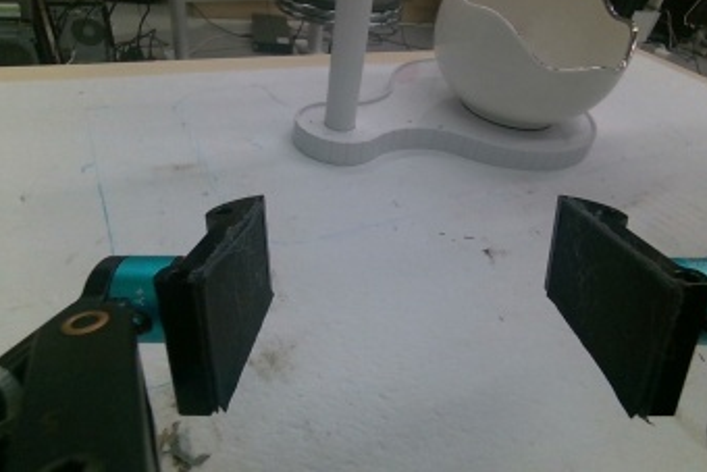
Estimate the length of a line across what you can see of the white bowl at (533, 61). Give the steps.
Physical span ≈ 13.2 cm
Edge pixels: (435, 50), (633, 50)
Apparent span = 633 − 435 = 198 px
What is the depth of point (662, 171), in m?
0.346
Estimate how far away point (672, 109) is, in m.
0.460
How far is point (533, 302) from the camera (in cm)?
21.6
